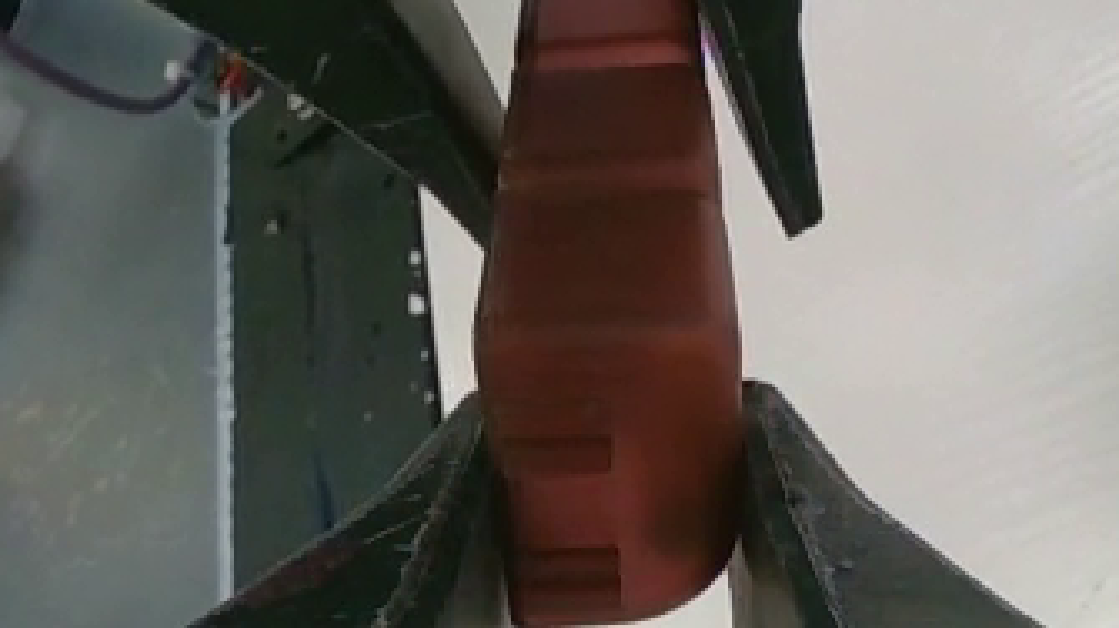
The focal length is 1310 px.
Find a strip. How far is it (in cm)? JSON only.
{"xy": [596, 232], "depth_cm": 12.3}
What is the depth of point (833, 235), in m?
0.344
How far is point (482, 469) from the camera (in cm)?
11.7
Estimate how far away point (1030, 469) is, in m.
0.289
